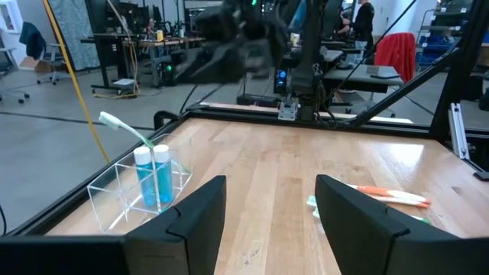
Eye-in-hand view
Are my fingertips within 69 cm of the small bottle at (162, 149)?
yes
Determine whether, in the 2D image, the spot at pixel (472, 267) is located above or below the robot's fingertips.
In the 2D image, the spot at pixel (472, 267) is below the robot's fingertips.
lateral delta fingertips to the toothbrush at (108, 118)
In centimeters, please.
Measured sideways from the fingers, the position of the toothbrush at (108, 118) is 21.7 cm left.
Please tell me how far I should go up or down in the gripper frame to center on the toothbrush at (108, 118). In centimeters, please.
The up/down offset of the toothbrush at (108, 118) from the tool axis, in the tool frame, is 4.0 cm down.
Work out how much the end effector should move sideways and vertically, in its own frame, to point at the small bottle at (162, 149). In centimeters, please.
To line the gripper up with the small bottle at (162, 149) in its own frame, it should move 13.6 cm left and 8.3 cm down.
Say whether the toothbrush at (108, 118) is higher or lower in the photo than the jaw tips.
In the photo, the toothbrush at (108, 118) appears higher than the jaw tips.
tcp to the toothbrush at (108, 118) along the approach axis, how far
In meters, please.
The axial distance from the jaws to the toothbrush at (108, 118) is 0.257 m.
